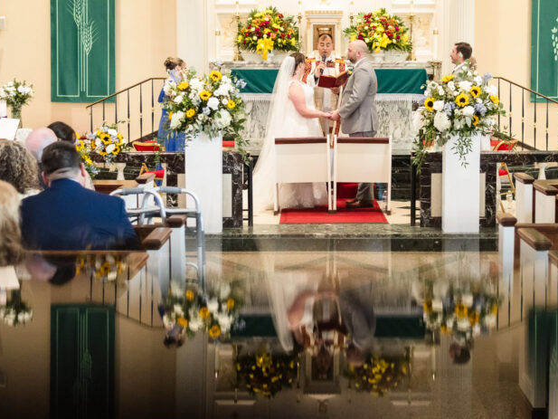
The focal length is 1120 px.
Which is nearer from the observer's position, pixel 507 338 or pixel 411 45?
pixel 507 338

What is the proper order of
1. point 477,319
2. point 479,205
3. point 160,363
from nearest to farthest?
point 160,363
point 477,319
point 479,205

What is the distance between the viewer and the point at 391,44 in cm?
1455

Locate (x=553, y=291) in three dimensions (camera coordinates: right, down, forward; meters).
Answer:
(1.03, 0.31, 4.16)

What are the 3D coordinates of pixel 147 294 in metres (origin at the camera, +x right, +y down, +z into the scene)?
(-0.49, 0.32, 4.18)

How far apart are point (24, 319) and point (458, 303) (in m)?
1.66

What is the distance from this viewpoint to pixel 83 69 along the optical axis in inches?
624

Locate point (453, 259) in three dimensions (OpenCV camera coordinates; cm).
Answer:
(131, 37, 831)

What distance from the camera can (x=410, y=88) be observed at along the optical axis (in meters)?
14.2

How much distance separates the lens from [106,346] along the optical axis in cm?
339

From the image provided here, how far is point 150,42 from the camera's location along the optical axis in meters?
15.9

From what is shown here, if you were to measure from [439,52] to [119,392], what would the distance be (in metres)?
13.1

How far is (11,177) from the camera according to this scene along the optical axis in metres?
5.67

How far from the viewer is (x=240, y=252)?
8.63 metres

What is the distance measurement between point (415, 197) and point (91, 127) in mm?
6089

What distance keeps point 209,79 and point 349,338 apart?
20.4 ft

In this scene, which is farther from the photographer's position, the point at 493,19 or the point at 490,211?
the point at 493,19

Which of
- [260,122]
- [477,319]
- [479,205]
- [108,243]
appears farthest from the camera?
[260,122]

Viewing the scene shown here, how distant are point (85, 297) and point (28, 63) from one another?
495 inches

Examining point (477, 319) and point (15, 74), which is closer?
point (477, 319)

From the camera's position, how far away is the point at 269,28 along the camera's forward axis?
14565 mm

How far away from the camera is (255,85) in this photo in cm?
1424

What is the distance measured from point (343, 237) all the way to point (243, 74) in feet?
18.5
